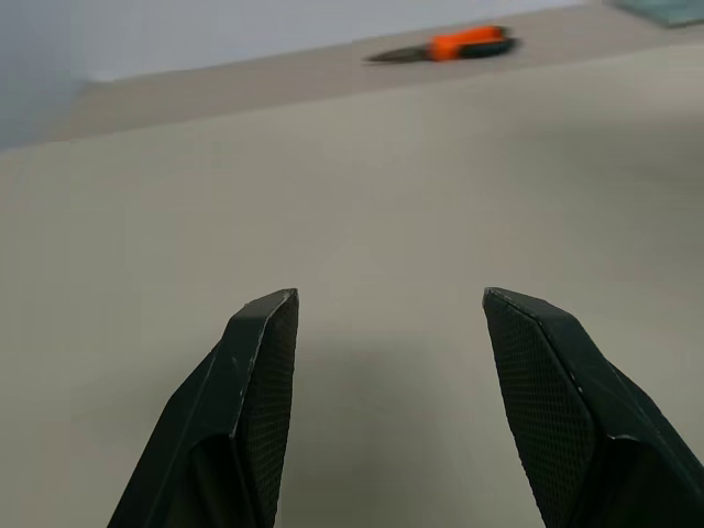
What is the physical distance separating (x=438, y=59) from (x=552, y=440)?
0.477m

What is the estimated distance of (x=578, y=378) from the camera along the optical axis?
2.52 inches

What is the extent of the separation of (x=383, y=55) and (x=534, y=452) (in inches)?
20.06

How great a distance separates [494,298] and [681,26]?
53.8 cm

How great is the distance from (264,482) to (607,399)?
0.175 ft

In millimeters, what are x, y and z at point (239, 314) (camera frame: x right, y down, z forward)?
(-21, 9, 79)

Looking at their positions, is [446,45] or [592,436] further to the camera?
[446,45]

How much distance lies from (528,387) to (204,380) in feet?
0.185

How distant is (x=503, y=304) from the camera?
3.60 inches

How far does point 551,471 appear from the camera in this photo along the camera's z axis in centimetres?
7.0

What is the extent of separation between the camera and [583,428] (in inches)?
2.39

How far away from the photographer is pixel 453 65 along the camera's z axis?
458 mm

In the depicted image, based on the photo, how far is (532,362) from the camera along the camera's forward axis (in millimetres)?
76

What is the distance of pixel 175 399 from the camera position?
6.5 centimetres

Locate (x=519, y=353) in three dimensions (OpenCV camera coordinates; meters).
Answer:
(0.032, 0.017, 0.083)

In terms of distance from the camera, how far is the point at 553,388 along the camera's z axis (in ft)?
0.223

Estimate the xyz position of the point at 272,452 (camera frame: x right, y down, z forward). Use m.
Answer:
(-0.014, 0.032, 0.073)

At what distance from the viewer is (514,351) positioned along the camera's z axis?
0.280ft

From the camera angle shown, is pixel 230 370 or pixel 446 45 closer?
pixel 230 370
